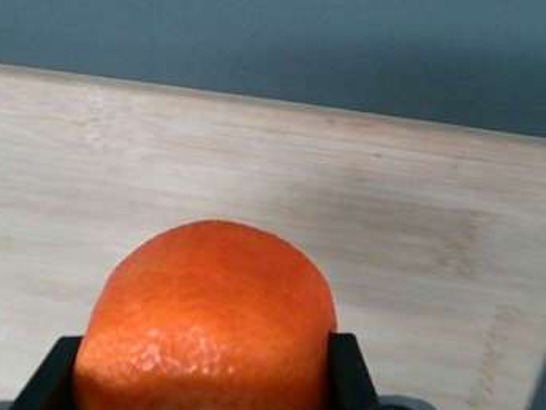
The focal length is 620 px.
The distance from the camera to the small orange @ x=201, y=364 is 13.1cm.
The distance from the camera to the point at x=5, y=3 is 28.0cm.
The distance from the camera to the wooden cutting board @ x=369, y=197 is 29.4cm.
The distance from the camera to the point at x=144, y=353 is 13.2cm.
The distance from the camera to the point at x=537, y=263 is 30.2cm.
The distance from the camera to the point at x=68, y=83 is 28.4cm.
